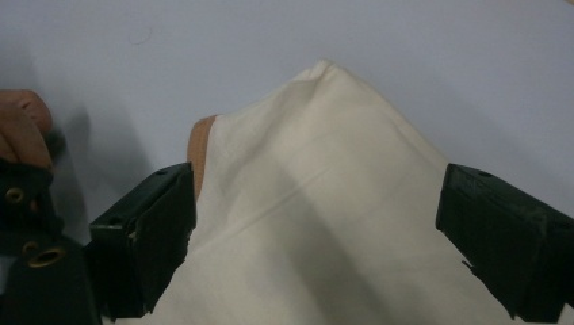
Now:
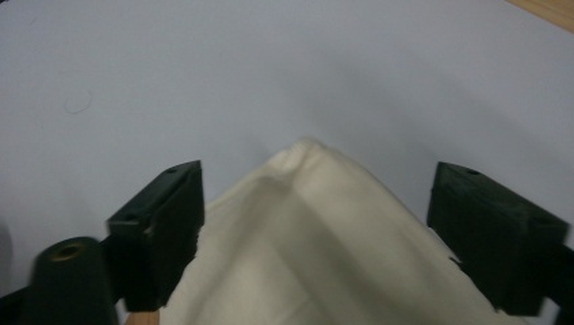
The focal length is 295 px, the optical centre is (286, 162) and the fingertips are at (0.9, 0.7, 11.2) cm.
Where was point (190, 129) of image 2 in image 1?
[229, 53]
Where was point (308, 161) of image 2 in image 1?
[327, 75]
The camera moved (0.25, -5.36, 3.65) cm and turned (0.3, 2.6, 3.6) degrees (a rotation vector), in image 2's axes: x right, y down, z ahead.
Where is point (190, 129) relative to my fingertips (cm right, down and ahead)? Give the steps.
In image 1: (229, 53)
Lens distortion: small
Without the rotation = (229, 53) rotated by (-0.3, -2.6, -3.6) degrees = (208, 58)
Shift in y = 58 - 129 = -71 px
Pixels from centre = 58 - 162 = -104 px
Depth = (focal length × move down - pixels from centre × move ahead) / shift = (295 × (-5.36) - (-104) × 3.65) / (-71) = (-1581.2 - (-379.6)) / (-71) = -1201.6 / (-71) = 16.9 cm
Right of the camera = (x - centre x) × depth / focal length = (190 - 286) × 16.9 / 295 = -5.5 cm
Down from the camera = (y - centre y) × depth / focal length = (129 - 162) × 16.9 / 295 = -1.9 cm
From the fingertips = (right, down, depth) - fingertips = (-5.5, -1.9, 16.9) - (0.9, 0.7, 11.2) = (-6.4, -2.6, 5.7) cm
Between the fingers? no
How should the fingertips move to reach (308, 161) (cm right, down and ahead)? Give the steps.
In image 1: (327, 75)
Lens distortion: small
Without the rotation = (327, 75) rotated by (-0.3, -2.6, -3.6) degrees = (308, 75)
Shift in y = 75 - 161 = -86 px
Pixels from centre = 75 - 162 = -87 px
Depth = (focal length × move down - pixels from centre × move ahead) / shift = (295 × (-5.36) - (-87) × 3.65) / (-86) = (-1581.2 - (-317.55)) / (-86) = -1263.65 / (-86) = 14.7 cm
Right of the camera = (x - centre x) × depth / focal length = (308 - 286) × 14.7 / 295 = 1.1 cm
Down from the camera = (y - centre y) × depth / focal length = (161 - 162) × 14.7 / 295 = 0.0 cm
From the fingertips = (right, down, depth) - fingertips = (1.1, 0.0, 14.7) - (0.9, 0.7, 11.2) = (0.2, -0.7, 3.5) cm
Between the fingers? no
